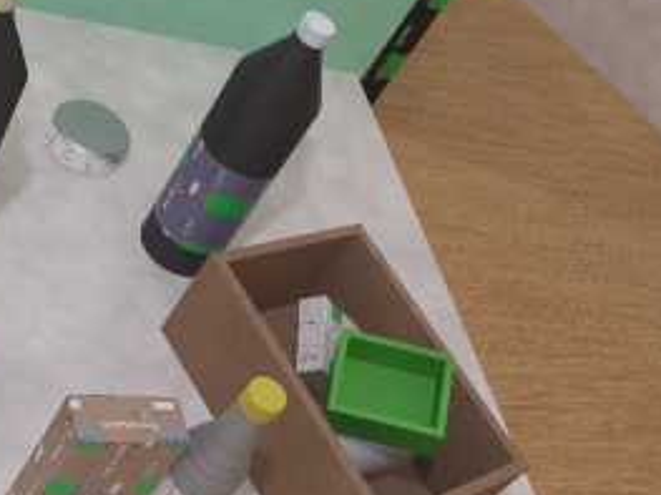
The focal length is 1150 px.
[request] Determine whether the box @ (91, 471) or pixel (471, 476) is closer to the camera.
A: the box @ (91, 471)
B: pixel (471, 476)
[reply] A
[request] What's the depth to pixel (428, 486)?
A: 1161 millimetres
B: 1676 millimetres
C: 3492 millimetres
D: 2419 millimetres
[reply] A
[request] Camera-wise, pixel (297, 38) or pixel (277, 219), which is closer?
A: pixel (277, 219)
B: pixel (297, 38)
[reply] B
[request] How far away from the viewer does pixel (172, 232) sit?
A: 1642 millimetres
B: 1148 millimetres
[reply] B
